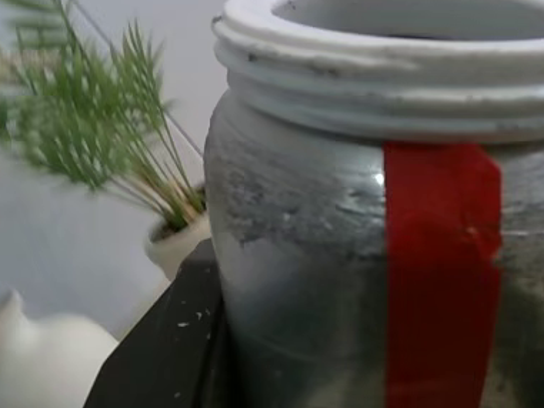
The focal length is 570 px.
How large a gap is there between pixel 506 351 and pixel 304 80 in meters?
0.034

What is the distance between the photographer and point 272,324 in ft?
0.197

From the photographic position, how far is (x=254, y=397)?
2.67 inches

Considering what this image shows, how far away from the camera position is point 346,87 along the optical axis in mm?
52

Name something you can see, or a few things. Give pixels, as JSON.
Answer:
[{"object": "small clear cylindrical jar", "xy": [413, 281]}]

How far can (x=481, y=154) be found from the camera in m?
0.052

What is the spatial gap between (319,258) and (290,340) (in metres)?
0.010

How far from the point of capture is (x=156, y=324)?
0.070 metres

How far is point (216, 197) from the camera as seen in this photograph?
0.207ft

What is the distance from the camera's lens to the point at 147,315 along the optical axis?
71mm

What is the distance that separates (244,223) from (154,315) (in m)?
0.020

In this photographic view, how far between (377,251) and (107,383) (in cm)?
3.4

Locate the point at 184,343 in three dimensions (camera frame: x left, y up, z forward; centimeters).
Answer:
(1.0, -1.6, 6.6)

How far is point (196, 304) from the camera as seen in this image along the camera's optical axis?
2.78 inches

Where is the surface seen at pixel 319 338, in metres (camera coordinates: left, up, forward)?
(-0.005, -0.014, 0.057)
